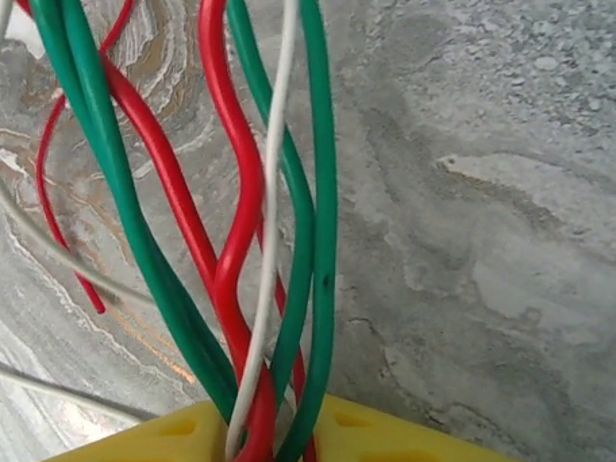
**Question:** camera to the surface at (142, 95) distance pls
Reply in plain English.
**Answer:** It's about 11.5 centimeters away.

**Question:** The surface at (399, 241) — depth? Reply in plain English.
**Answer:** It's 9.7 centimeters away.

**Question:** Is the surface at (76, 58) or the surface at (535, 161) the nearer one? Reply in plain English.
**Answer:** The closer one is the surface at (76, 58).

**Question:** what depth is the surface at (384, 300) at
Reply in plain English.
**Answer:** Looks like 9.6 centimeters.

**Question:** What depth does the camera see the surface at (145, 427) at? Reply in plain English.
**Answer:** The depth is 7.8 centimeters.

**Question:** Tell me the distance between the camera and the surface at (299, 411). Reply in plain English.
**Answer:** Approximately 7.7 centimeters.

